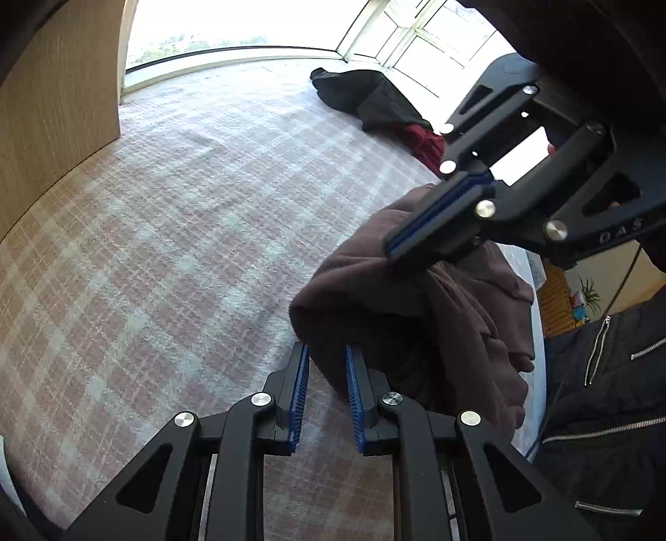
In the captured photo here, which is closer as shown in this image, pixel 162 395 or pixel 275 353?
pixel 162 395

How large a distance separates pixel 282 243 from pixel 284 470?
15.3 centimetres

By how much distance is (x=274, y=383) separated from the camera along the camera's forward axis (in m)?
0.089

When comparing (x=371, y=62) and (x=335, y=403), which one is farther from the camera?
(x=371, y=62)

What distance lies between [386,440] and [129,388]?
0.131 metres

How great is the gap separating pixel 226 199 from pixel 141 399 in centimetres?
15.4

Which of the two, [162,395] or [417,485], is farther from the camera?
[162,395]

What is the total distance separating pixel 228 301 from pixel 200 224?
0.062 m

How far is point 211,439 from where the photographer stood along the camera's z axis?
0.211 ft

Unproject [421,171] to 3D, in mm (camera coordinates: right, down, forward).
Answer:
(144, -172, 365)

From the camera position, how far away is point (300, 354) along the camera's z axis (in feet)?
0.344

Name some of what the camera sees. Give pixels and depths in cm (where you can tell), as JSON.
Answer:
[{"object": "brown garment", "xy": [416, 316]}, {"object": "plaid bed cover", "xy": [187, 232], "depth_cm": 15.7}, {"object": "black zipped jacket", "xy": [603, 395]}]

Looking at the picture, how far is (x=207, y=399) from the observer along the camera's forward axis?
0.389 feet

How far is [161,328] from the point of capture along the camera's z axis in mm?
124

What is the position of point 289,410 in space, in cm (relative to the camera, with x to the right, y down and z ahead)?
(-1.3, 4.2, 7.5)

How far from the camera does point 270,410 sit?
3.00 inches

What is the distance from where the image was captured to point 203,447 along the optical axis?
0.064 meters

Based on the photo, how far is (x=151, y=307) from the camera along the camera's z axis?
4.94 inches
